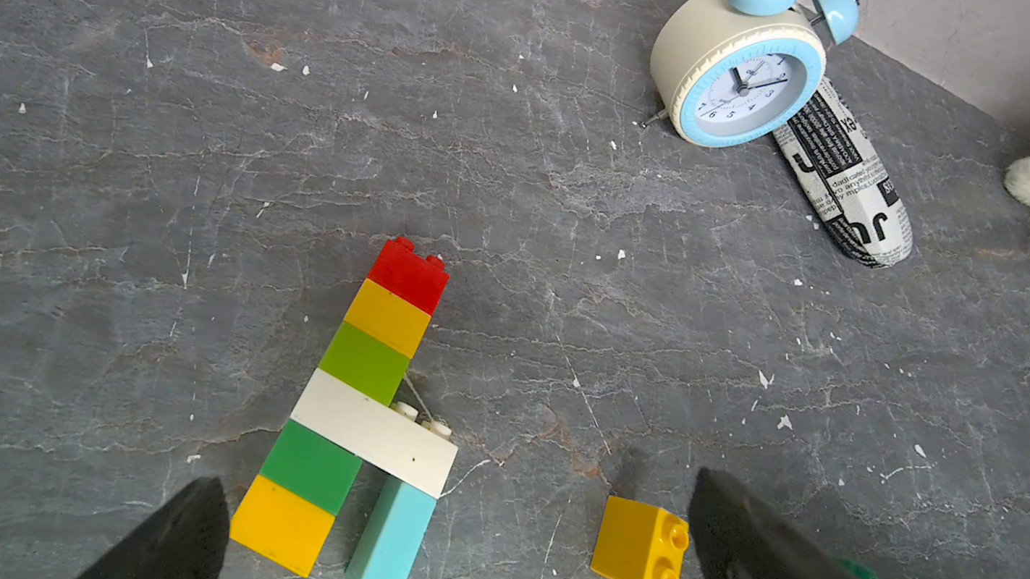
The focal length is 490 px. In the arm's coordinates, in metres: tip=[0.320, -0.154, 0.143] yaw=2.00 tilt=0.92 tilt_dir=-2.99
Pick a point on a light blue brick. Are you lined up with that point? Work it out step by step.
Light blue brick: pixel (391, 546)
Where the gripper would land, going straight down: (359, 480)
Error right in the picture ≈ 0.009 m
Error up in the picture ≈ -0.019 m
Picture right, in the arm's axes = (cos(yaw), sin(yaw)) = (cos(2.00), sin(2.00)) = (-0.416, 0.909)
Picture up, in the arm's axes = (-sin(yaw), cos(yaw)) = (-0.909, -0.416)
Move = error right · picture right + error up · picture up = 0.009 · (-0.416, 0.909) + (-0.019) · (-0.909, -0.416) = (0.014, 0.016) m
Target = tip + move = (0.320, -0.154) + (0.014, 0.016) = (0.334, -0.138) m
Distance to move = √(0.014² + 0.016²) = 0.021 m
Lined up (within 0.02 m)? 0.021 ≥ 0.02, so no
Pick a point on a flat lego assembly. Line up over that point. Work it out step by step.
Flat lego assembly: pixel (370, 391)
Where the gripper would land, going straight down: (359, 480)
Error right in the picture ≈ -0.002 m
Error up in the picture ≈ 0.031 m
Picture right, in the arm's axes = (cos(yaw), sin(yaw)) = (cos(2.00), sin(2.00)) = (-0.416, 0.909)
Picture up, in the arm's axes = (-sin(yaw), cos(yaw)) = (-0.909, -0.416)
Move = error right · picture right + error up · picture up = -0.002 · (-0.416, 0.909) + 0.031 · (-0.909, -0.416) = (-0.027, -0.015) m
Target = tip + move = (0.320, -0.154) + (-0.027, -0.015) = (0.293, -0.169) m
Distance to move = √((-0.027)² + (-0.015)²) = 0.031 m
Lined up already (within 0.02 m)? 0.031 ≥ 0.02, so no
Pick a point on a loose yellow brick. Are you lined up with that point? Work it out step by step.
Loose yellow brick: pixel (640, 552)
Where the gripper would land, going straight down: (359, 480)
Error right in the picture ≈ 0.113 m
Error up in the picture ≈ -0.027 m
Picture right, in the arm's axes = (cos(yaw), sin(yaw)) = (cos(2.00), sin(2.00)) = (-0.416, 0.909)
Picture up, in the arm's axes = (-sin(yaw), cos(yaw)) = (-0.909, -0.416)
Move = error right · picture right + error up · picture up = 0.113 · (-0.416, 0.909) + (-0.027) · (-0.909, -0.416) = (-0.022, 0.114) m
Target = tip + move = (0.320, -0.154) + (-0.022, 0.114) = (0.298, -0.040) m
Distance to move = √((-0.022)² + 0.114²) = 0.116 m
Lined up (within 0.02 m)? 0.116 ≥ 0.02, so no
